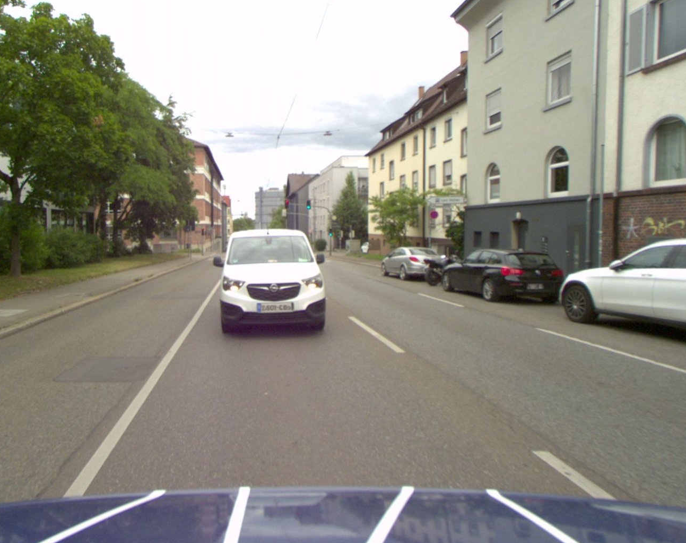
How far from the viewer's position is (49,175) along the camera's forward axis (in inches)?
481

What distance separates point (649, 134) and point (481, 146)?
30.6ft

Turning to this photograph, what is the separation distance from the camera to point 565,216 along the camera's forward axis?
17.8 metres

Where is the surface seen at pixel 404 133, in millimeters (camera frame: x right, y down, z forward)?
(4557, -11772, 42425)

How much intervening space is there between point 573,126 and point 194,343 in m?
14.8

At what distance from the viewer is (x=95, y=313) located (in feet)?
35.7

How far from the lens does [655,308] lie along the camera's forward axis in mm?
8803

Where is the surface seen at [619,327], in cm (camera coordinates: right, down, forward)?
(533, 107, 1120)

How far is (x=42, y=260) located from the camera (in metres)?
21.0

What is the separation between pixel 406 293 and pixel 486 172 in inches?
380

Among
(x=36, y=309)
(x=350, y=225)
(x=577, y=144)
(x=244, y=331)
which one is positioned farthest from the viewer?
(x=350, y=225)

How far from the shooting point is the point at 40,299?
12.1 metres

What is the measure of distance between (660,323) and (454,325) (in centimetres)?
310

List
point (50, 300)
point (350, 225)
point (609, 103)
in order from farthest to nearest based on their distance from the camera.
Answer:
point (350, 225) > point (609, 103) > point (50, 300)

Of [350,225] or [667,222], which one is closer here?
[667,222]

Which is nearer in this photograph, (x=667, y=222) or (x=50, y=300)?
(x=50, y=300)

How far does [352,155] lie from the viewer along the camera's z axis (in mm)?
77791

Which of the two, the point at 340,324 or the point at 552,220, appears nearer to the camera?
the point at 340,324

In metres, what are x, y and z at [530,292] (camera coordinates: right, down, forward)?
(4.24, 0.47, 12.81)

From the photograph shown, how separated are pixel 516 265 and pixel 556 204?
5.13 m

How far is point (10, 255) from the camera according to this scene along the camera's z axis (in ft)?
45.5

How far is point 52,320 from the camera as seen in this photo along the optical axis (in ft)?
30.4

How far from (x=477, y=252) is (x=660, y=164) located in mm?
9940
